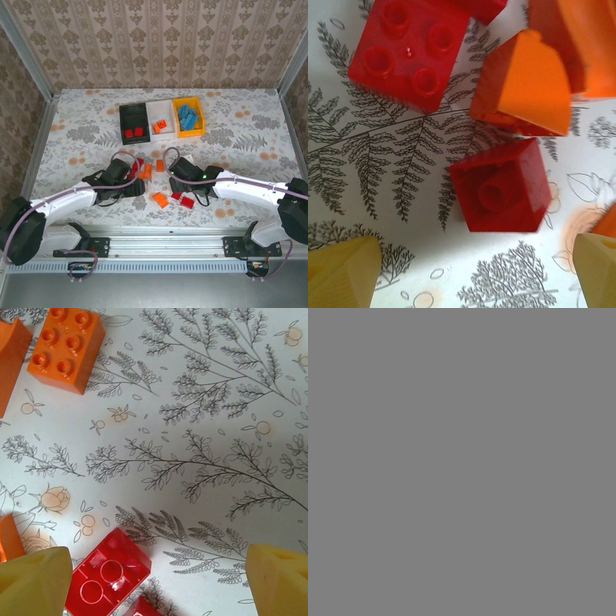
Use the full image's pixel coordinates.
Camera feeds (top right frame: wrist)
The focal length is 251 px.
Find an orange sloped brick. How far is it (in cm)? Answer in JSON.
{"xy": [525, 86], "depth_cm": 8.8}
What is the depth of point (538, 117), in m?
0.090
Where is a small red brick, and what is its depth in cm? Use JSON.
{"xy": [500, 186], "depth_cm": 10.0}
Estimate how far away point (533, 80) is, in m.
0.089
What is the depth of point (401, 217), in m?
0.108
